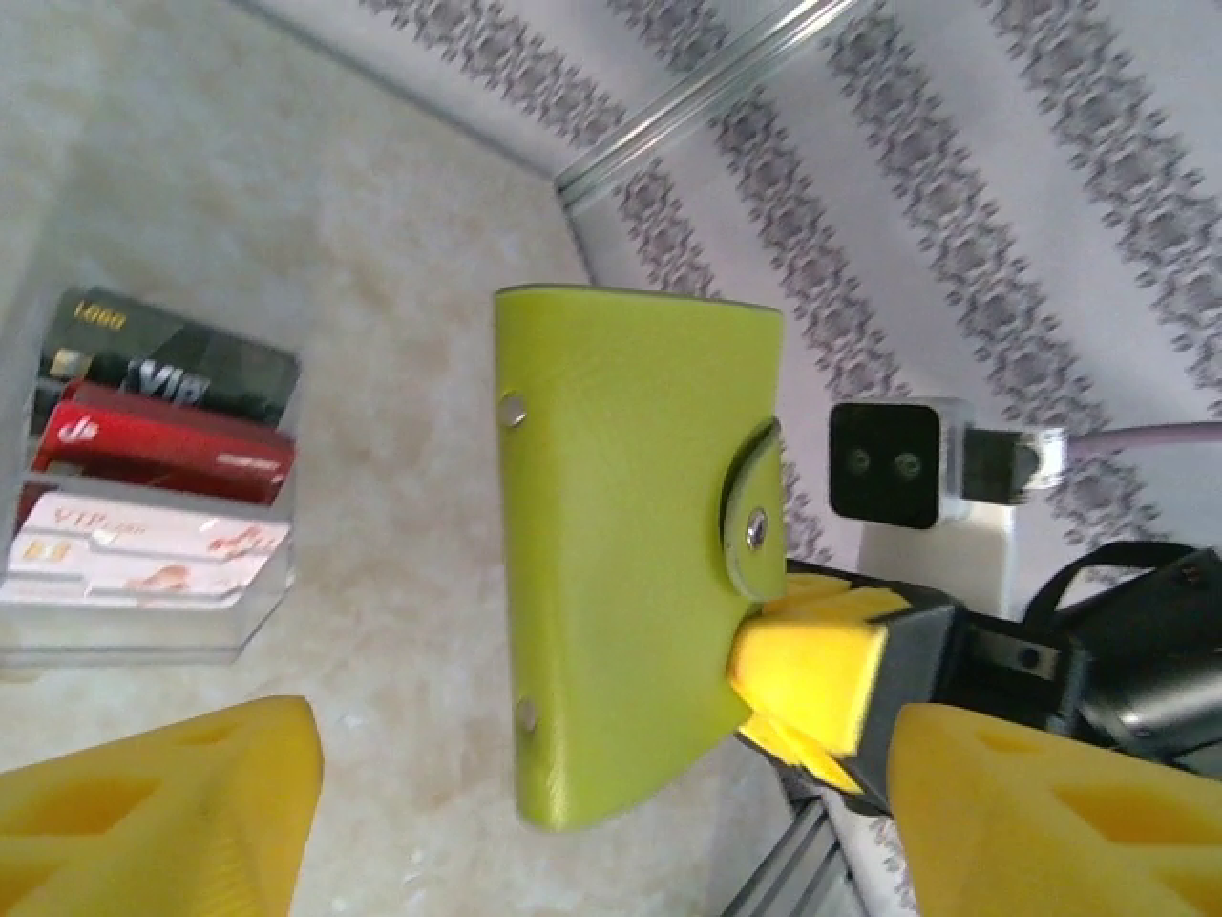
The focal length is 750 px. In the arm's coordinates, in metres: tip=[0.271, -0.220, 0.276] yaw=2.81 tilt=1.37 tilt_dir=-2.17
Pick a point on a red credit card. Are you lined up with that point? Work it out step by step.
Red credit card: pixel (125, 438)
Where the gripper would land, going straight down: left of the picture
Offset right in the picture ≈ -0.031 m, ignoring height (the point only appears right of the landing spot because of the viewpoint)
Offset up in the picture ≈ 0.155 m
Picture right, in the arm's axes = (cos(yaw), sin(yaw)) = (cos(2.81), sin(2.81)) = (-0.946, 0.326)
Picture up, in the arm's axes = (-sin(yaw), cos(yaw)) = (-0.326, -0.946)
Move = offset right × picture right + offset up × picture up = -0.031 × (-0.946, 0.326) + 0.155 × (-0.326, -0.946) = (-0.021, -0.157) m
Target = tip + move = (0.271, -0.220) + (-0.021, -0.157) = (0.250, -0.377) m
Distance to move = √((-0.021)² + (-0.157)²) = 0.158 m
Lined up (within 0.02 m)? 0.158 ≥ 0.02, so no
